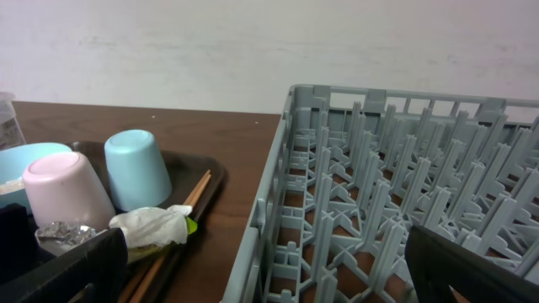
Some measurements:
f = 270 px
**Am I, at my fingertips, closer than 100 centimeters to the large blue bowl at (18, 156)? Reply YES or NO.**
YES.

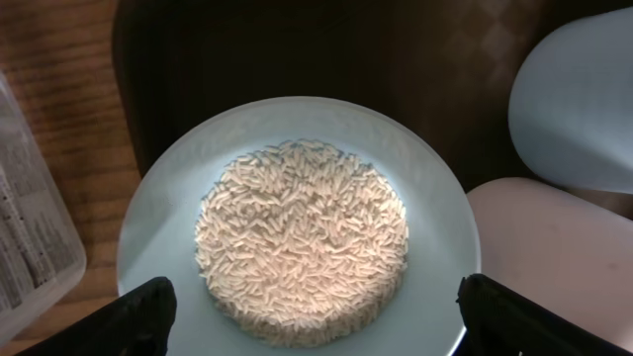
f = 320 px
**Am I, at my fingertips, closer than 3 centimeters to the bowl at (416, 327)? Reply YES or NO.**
NO.

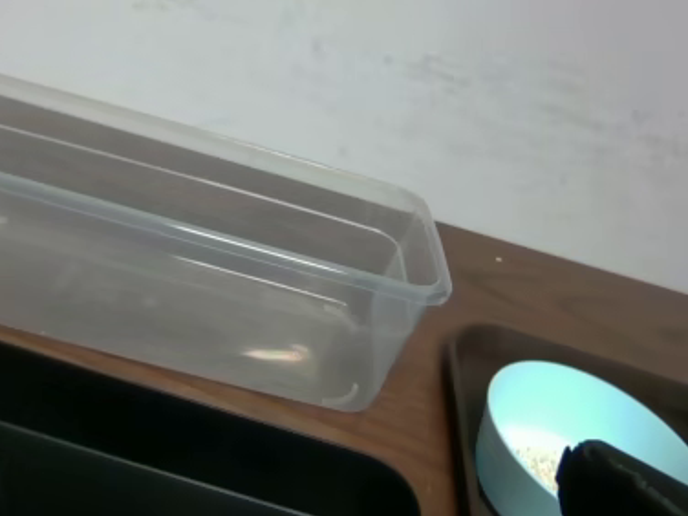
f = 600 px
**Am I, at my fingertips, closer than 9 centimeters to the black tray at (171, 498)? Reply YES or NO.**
NO.

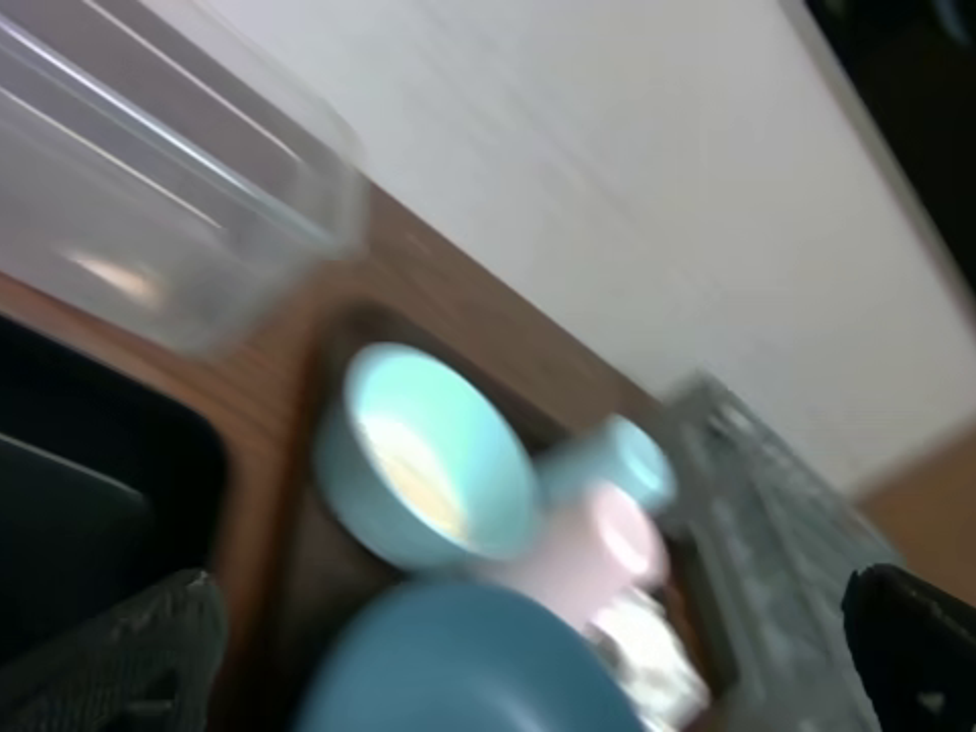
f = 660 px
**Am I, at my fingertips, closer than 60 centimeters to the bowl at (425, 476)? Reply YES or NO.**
YES.

